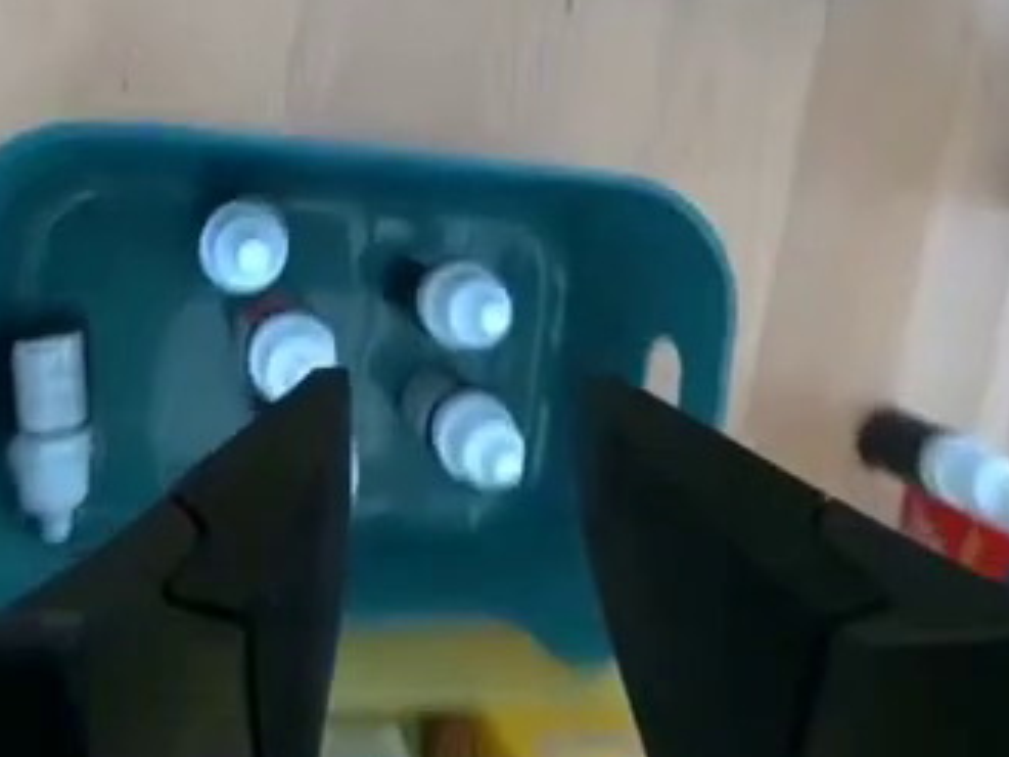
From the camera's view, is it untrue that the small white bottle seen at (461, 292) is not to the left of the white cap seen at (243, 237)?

no

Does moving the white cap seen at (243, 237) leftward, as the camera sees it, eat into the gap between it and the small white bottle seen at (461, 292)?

no

